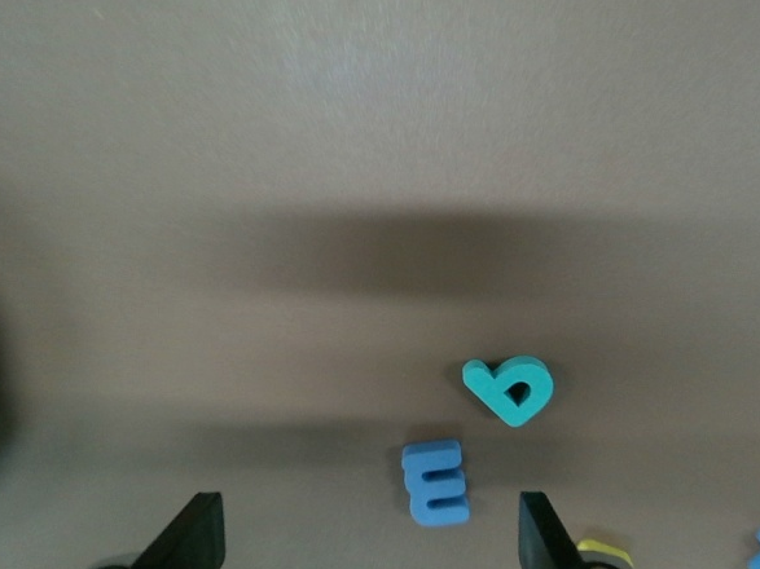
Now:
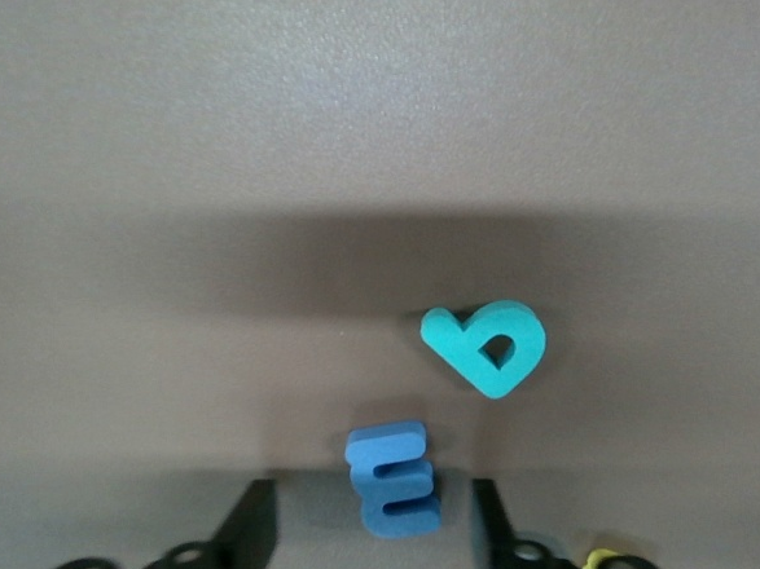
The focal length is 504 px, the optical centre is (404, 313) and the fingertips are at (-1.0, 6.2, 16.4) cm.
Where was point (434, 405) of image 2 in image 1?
[469, 428]
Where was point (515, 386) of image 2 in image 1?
[530, 418]
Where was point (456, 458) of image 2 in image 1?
[483, 467]
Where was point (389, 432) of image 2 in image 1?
[434, 448]
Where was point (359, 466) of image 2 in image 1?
[411, 472]
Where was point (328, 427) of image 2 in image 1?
[388, 441]
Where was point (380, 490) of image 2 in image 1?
[426, 490]
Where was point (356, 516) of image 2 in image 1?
[406, 507]
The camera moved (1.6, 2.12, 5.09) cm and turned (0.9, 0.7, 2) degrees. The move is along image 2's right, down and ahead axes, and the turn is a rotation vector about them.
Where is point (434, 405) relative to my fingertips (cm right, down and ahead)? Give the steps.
Same point in image 1: (469, 428)
Lens distortion: small
Without the rotation = (469, 428) rotated by (-0.9, -0.7, -2) degrees = (467, 434)
Shift in x = 467 - 434 = 33 px
Pixels from centre = 467 - 404 = 63 px
Depth = (focal length * move right - pixels from centre * move ahead) / shift = (504 * 1.6 - 63 * 5.09) / 33 = (806.4 - 320.67) / 33 = 485.73 / 33 = 14.7 cm
Right of the camera = (x - centre x) * depth / focal length = (434 - 404) * 14.7 / 504 = 0.9 cm
Down from the camera = (y - centre y) * depth / focal length = (405 - 313) * 14.7 / 504 = 2.7 cm
From the fingertips = (right, down, depth) - fingertips = (0.9, 2.7, 14.7) - (-1.0, 6.2, 16.4) = (1.9, -3.5, -1.7) cm
Between the fingers? no
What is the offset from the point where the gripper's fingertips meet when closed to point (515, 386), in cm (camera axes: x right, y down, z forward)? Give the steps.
Same point in image 1: (530, 418)
Lens distortion: small
Without the rotation = (530, 418) rotated by (-0.9, -0.7, -2) degrees = (528, 422)
Shift in y = 422 - 386 = 36 px
Pixels from centre = 422 - 313 = 109 px
Depth = (focal length * move down - pixels from centre * move ahead) / shift = (504 * 2.12 - 109 * 5.09) / 36 = (1068.48 - 554.81) / 36 = 513.67 / 36 = 14.3 cm
Right of the camera = (x - centre x) * depth / focal length = (515 - 404) * 14.3 / 504 = 3.1 cm
Down from the camera = (y - centre y) * depth / focal length = (386 - 313) * 14.3 / 504 = 2.1 cm
From the fingertips = (right, down, depth) - fingertips = (3.1, 2.1, 14.3) - (-1.0, 6.2, 16.4) = (4.1, -4.1, -2.1) cm
Between the fingers? no
